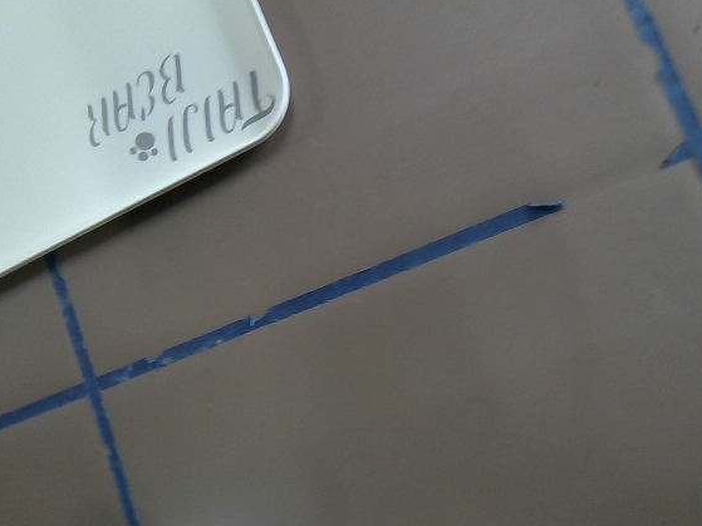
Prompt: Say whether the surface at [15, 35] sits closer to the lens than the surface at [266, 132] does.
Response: no

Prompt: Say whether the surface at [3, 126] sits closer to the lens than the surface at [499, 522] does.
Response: no

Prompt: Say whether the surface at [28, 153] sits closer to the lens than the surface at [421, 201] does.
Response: no

